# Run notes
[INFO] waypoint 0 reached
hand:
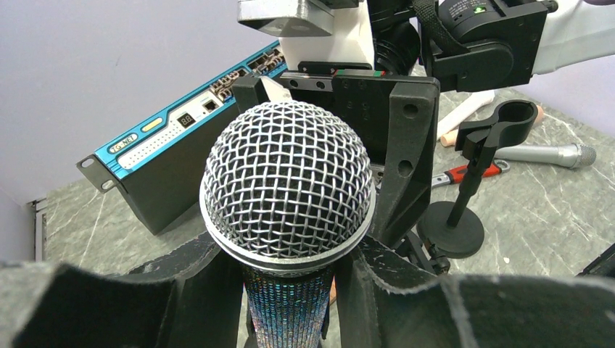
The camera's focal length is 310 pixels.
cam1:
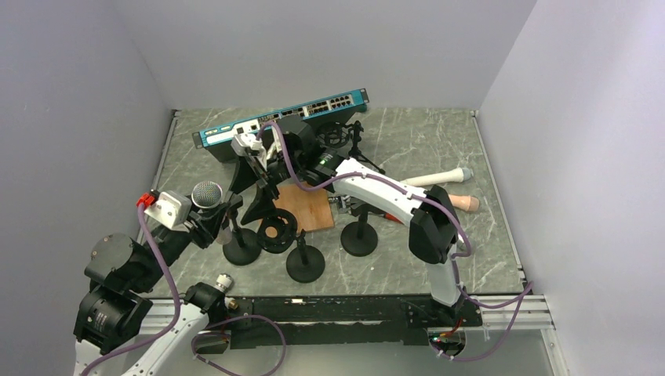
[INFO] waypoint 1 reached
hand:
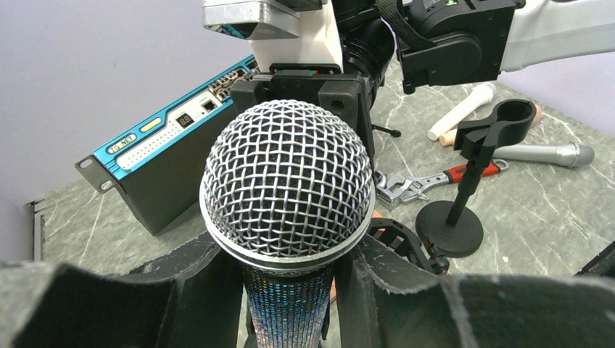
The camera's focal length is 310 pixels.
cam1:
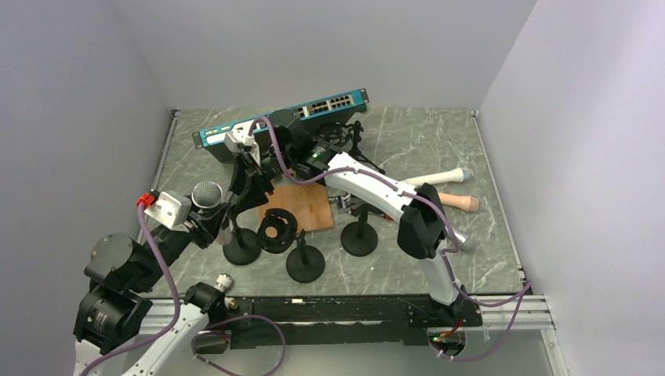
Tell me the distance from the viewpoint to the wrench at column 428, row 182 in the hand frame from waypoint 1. I'd estimate 60.8 centimetres.
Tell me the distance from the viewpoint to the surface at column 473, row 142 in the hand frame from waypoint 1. Its depth is about 36.7 centimetres.
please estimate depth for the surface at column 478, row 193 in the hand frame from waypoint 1 Close to 59.3 centimetres.
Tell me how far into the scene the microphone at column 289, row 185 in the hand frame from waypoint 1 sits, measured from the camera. Approximately 8.2 centimetres.
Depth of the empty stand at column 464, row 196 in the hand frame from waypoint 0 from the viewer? It's roughly 46.5 centimetres from the lens.
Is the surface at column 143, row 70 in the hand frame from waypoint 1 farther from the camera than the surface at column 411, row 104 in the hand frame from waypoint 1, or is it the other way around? I'd go with the surface at column 411, row 104 in the hand frame from waypoint 1.
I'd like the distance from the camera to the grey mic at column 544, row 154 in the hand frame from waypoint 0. I'd estimate 61.0 centimetres.
